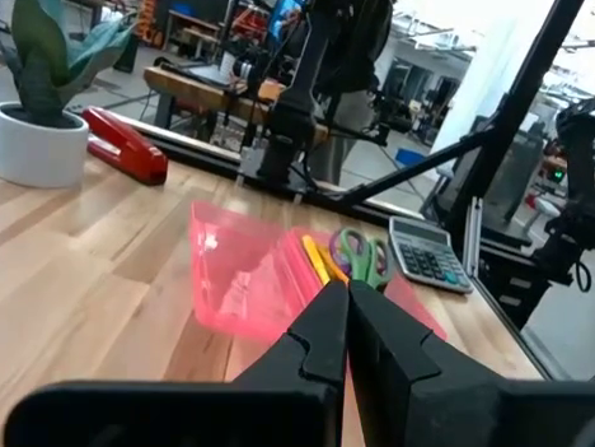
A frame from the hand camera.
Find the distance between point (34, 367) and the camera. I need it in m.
Somewhere near 0.28 metres.
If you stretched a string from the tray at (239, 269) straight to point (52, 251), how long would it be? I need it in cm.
Around 19 centimetres, point to point.
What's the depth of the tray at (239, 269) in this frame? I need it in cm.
Estimated at 48 centimetres.
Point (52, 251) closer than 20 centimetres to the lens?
No
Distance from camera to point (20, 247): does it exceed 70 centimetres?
No
